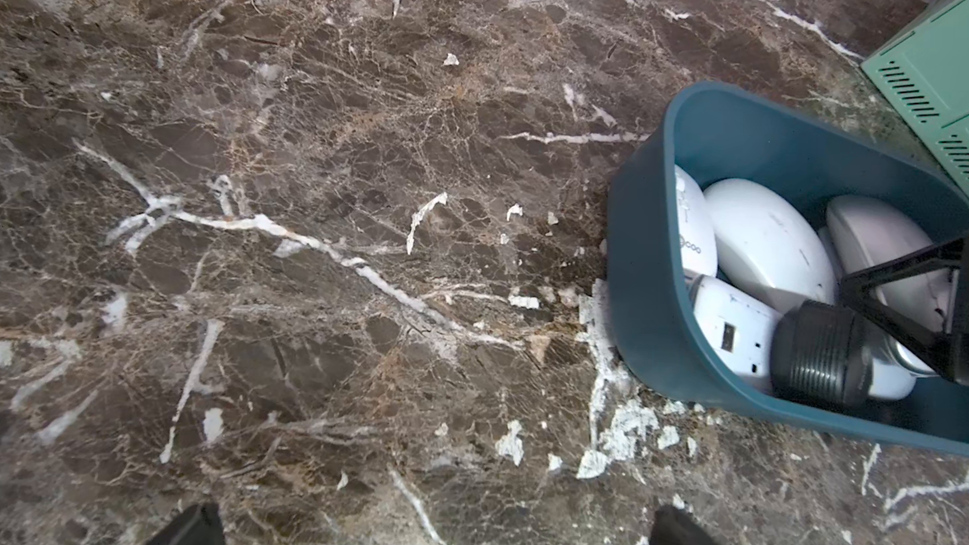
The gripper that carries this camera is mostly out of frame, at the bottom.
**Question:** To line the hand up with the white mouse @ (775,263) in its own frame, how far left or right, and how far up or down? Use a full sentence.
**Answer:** The gripper should go 20.0 centimeters to the right and 2.3 centimeters down.

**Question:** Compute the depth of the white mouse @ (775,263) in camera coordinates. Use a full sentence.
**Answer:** The camera sees the white mouse @ (775,263) at a depth of 25.8 centimeters.

